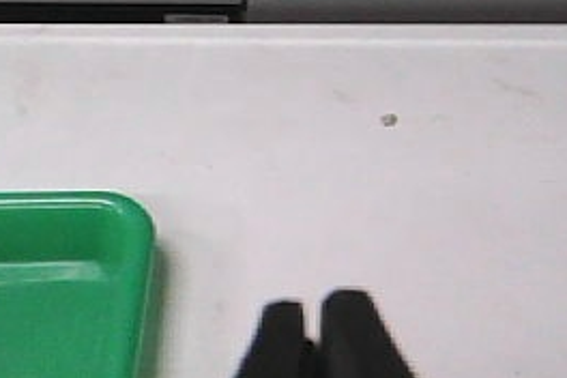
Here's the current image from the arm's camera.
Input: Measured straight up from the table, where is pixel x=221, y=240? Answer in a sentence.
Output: Pixel x=221, y=240 is 0.000 m above the table.
